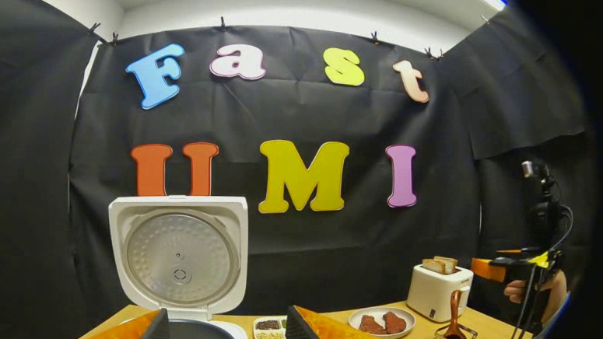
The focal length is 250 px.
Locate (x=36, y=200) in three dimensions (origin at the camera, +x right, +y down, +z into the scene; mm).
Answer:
(-801, 68, 430)

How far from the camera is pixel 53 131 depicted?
52.2 centimetres

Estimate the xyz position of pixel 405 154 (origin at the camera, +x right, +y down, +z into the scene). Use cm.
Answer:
(42.3, -8.1, 94.0)

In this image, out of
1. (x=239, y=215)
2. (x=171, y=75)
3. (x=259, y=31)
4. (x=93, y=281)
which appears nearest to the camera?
(x=239, y=215)

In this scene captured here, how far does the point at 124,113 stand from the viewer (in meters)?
0.724

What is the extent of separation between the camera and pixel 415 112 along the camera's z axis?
97.8 centimetres

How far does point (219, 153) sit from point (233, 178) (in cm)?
10.5

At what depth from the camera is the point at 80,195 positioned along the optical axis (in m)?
0.604

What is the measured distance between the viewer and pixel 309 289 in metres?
0.802

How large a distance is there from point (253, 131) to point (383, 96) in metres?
0.570

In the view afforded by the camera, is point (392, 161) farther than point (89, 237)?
Yes

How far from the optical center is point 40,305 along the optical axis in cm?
31.8

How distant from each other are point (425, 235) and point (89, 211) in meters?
1.278

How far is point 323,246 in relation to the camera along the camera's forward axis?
846mm

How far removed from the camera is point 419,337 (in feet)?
1.403

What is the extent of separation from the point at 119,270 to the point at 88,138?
68.6 centimetres

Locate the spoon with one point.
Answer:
(454, 329)

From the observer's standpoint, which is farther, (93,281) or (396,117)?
(396,117)
